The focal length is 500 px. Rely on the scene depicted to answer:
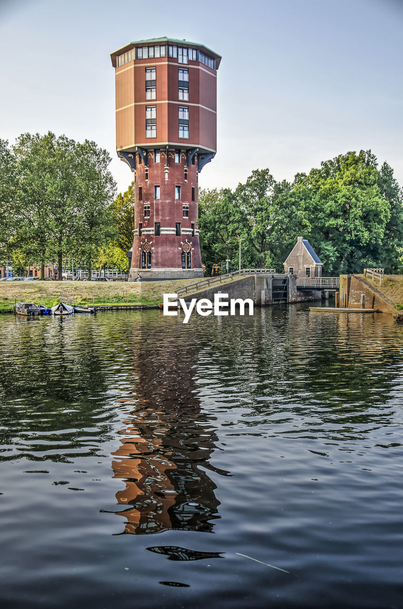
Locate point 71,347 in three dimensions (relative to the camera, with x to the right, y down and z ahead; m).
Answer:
(-7.37, 2.44, 28.61)

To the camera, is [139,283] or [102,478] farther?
[139,283]

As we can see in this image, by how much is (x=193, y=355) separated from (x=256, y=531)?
1772 cm

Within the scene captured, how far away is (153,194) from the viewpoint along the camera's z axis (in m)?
77.4

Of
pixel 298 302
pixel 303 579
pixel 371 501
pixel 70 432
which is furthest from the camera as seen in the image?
pixel 298 302

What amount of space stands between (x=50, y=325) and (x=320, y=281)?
159 ft

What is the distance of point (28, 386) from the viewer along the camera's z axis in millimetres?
18016

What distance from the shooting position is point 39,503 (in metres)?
8.59

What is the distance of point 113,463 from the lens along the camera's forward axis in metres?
10.5

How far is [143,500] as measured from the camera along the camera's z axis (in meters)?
8.62

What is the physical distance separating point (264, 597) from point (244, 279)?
64337 mm

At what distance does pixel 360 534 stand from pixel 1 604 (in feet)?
16.1

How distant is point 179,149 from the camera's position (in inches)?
3039

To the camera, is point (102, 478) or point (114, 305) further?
point (114, 305)

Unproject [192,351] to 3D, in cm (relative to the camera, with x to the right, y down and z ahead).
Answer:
(-48, 246, 2628)

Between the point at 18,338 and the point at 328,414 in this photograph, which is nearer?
the point at 328,414

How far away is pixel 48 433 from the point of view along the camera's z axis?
12492 mm

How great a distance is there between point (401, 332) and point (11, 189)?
5641cm

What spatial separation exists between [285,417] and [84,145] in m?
72.1

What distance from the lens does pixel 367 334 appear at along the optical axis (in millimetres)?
34156

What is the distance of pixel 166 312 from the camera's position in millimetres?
57375

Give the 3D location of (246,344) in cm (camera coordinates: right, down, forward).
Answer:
(259, 232, 2914)

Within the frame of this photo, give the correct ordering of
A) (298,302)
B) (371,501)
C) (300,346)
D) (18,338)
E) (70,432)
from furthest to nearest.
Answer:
(298,302) > (18,338) > (300,346) > (70,432) > (371,501)
